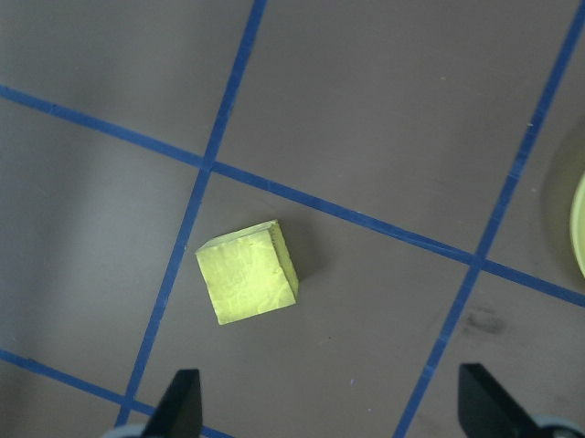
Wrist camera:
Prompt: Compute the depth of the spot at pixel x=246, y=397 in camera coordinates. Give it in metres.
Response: 0.388 m.

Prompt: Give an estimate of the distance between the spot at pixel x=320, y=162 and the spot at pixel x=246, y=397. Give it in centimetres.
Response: 22.4 cm.

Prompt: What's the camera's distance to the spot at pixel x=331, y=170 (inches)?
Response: 13.9 in.

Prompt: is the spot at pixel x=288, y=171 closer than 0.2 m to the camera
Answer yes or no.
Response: No.

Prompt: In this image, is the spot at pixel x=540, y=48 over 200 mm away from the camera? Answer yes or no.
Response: Yes.

